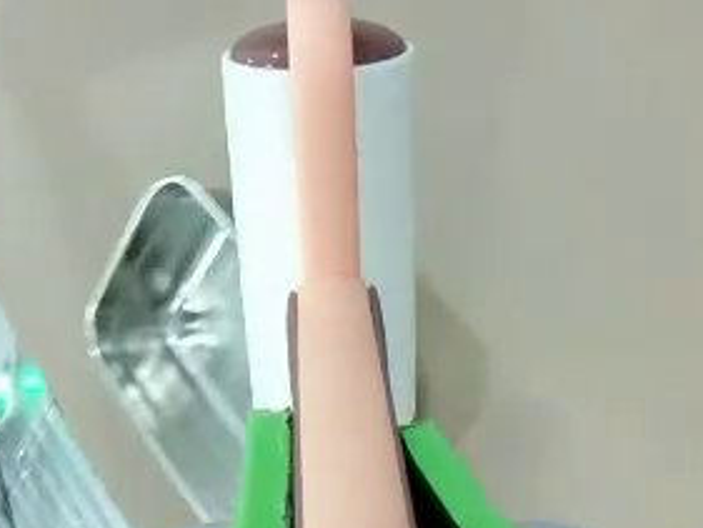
What distance is point [481, 191] from the camera at?
A: 87.6 cm B: 41.2 cm
B

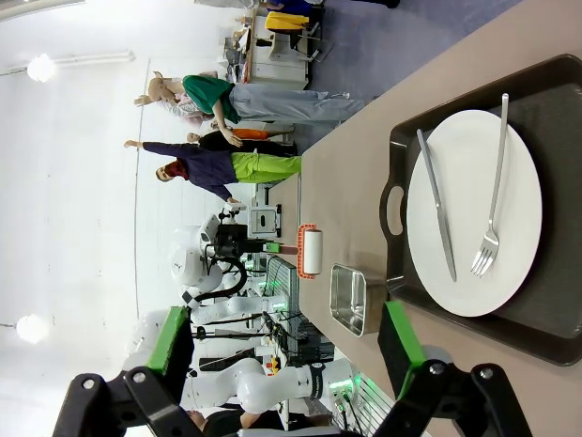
What distance is point [255, 226] from the camera at?
A: 284.9 cm B: 596.3 cm
A

